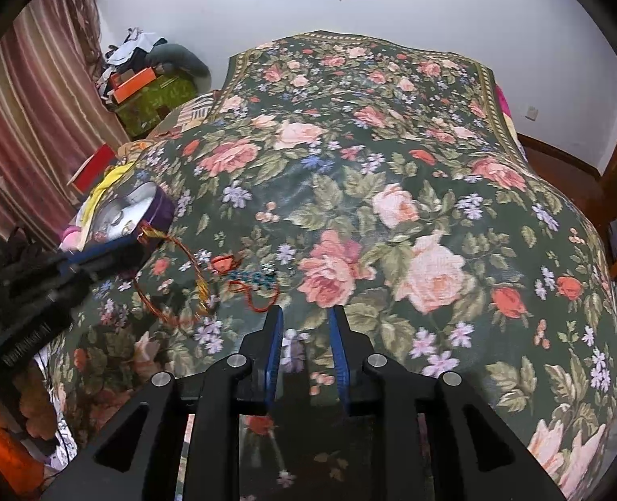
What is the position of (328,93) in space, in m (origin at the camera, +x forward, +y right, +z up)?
(0.408, 0.040, 0.301)

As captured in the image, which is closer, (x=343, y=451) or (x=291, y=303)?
(x=343, y=451)

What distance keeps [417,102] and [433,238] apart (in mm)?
449

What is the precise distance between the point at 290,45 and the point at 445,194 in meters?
0.641

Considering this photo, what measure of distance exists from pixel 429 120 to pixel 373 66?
21.6cm

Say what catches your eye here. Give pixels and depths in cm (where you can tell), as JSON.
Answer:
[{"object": "floral cloth", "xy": [390, 188], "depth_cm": 17.4}, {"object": "bracelet", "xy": [200, 280]}]

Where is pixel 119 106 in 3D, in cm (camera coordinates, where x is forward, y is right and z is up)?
(104.0, -120.8, 93.7)

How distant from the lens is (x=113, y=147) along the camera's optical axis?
1232mm

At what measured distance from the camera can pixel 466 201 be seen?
0.460 feet

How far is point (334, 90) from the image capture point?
42.2 centimetres

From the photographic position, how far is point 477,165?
169 mm

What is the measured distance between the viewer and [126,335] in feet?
0.513

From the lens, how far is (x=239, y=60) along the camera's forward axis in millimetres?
506

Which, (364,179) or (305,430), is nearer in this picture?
(305,430)

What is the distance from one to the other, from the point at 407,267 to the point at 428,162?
10.7 cm

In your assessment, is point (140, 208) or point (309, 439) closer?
point (309, 439)

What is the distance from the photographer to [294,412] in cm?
11.2

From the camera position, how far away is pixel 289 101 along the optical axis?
473 millimetres
